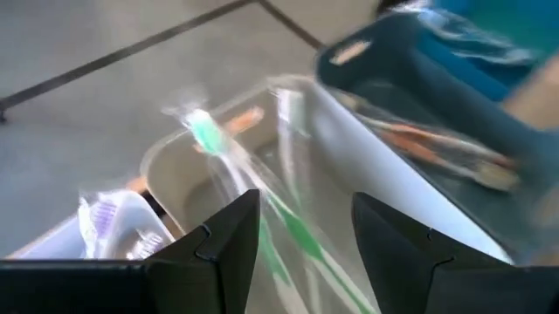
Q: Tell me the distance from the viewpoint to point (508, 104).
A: about 327 mm
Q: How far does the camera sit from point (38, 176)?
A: about 1031 mm
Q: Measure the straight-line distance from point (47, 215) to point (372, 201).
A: about 1218 mm
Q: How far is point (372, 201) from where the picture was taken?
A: about 95 mm
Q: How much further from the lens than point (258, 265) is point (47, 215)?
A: about 743 mm
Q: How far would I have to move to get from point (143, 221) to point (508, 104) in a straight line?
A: about 396 mm
